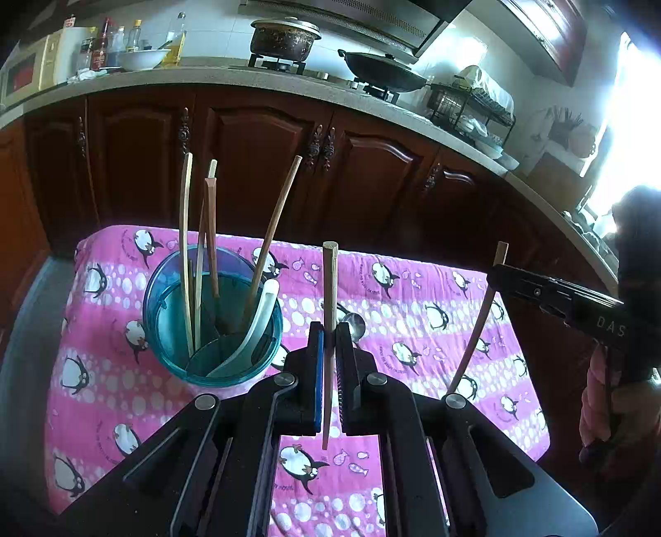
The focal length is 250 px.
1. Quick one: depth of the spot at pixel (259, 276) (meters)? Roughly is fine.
Roughly 0.22 meters from the viewpoint.
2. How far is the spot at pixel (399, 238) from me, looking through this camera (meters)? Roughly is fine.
Close to 1.03 meters.
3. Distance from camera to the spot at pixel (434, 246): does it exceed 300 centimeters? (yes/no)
no
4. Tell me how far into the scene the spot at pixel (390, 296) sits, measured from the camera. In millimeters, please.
The camera is 423 millimeters from the spot at pixel (390, 296).
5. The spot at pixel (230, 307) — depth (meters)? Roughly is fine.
The camera is 0.24 meters from the spot at pixel (230, 307).
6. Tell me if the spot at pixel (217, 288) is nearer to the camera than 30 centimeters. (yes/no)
yes
